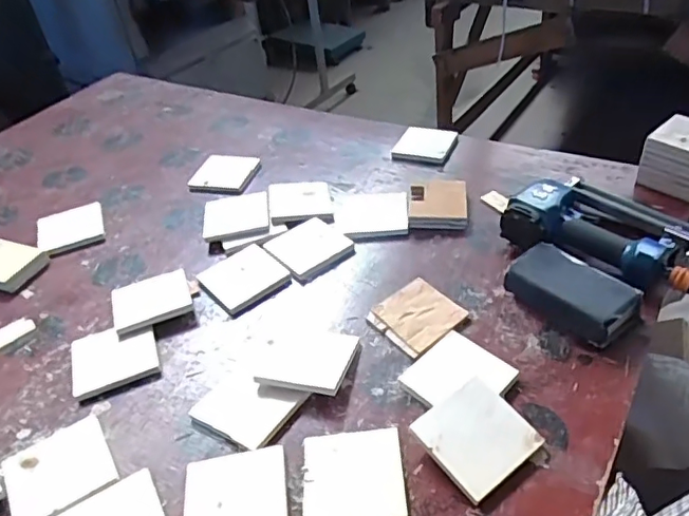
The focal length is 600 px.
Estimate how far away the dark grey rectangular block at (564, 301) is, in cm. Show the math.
Opposite edges: (509, 264), (630, 325)
Physical size ≈ 15.5 cm
Size in the image = sqrt((630 - 509)^2 + (325 - 264)^2) = 136 px
Depth = focal length * physical size / size in the image = 600 * 15.5 / 136 = 68.4 cm
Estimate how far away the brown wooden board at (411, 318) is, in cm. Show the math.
Opposite edges: (367, 319), (468, 314)
Physical size ≈ 11.9 cm
Size in the image = sqrt((468 - 367)^2 + (319 - 314)^2) = 101 px
Depth = focal length * physical size / size in the image = 600 * 11.9 / 101 = 70.7 cm
